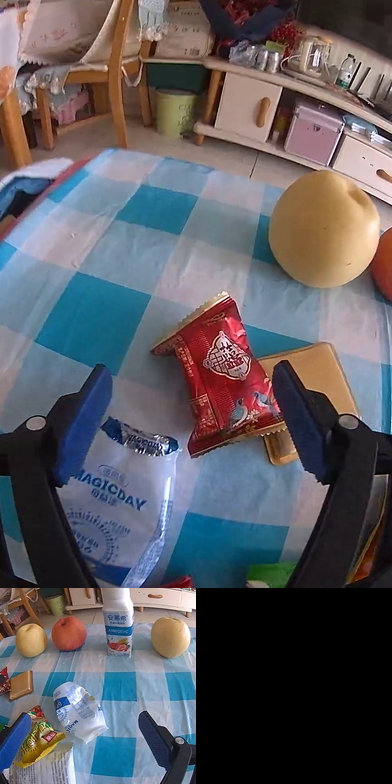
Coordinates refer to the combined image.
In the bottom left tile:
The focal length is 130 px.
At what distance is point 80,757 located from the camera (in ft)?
0.535

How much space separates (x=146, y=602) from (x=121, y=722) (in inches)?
49.42

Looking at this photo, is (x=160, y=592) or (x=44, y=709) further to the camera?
(x=160, y=592)

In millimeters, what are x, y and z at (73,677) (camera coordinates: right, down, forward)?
(-44, -15, 242)

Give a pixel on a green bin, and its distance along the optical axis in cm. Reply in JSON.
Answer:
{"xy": [55, 603], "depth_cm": 120.0}

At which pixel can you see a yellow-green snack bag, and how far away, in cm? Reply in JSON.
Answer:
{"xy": [39, 738], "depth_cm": 14.5}

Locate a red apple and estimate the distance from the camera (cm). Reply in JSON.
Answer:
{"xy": [68, 633], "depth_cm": 24.3}

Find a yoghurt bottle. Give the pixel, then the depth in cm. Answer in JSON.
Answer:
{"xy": [118, 621], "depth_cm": 18.9}

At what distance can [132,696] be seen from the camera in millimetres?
205

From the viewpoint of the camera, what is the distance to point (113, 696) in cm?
21.0

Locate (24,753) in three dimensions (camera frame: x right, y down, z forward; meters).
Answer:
(-0.092, 0.091, 0.139)

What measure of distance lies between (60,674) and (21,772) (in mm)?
191

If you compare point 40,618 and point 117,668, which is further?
point 40,618

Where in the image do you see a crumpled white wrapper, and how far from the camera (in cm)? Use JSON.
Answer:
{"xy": [79, 709], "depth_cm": 18.5}

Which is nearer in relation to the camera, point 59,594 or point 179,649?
point 179,649

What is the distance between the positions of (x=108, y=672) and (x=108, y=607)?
0.111 m

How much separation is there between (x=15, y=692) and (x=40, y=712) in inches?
3.11

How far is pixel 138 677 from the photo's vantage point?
221 millimetres

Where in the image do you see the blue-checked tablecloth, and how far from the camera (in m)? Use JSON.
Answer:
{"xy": [182, 705], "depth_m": 0.180}

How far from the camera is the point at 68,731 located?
7.35 inches

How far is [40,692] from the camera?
0.764 ft

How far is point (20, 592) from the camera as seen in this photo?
85.4cm

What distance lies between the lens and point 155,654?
24.5cm
